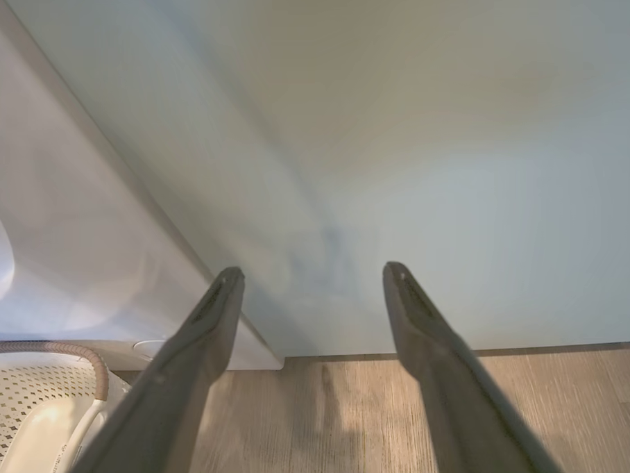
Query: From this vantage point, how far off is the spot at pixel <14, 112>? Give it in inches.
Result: Depth: 5.9 inches.
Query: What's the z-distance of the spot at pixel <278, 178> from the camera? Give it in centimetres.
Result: Estimated at 17.6 centimetres.
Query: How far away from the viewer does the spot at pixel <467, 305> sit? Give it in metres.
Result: The spot at pixel <467, 305> sits about 0.277 metres away.
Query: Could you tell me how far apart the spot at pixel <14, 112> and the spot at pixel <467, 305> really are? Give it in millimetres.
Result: Somewhere around 316 millimetres.
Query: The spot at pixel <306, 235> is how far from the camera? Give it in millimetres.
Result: It's about 213 millimetres away.
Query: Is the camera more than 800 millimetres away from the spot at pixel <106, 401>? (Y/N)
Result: N
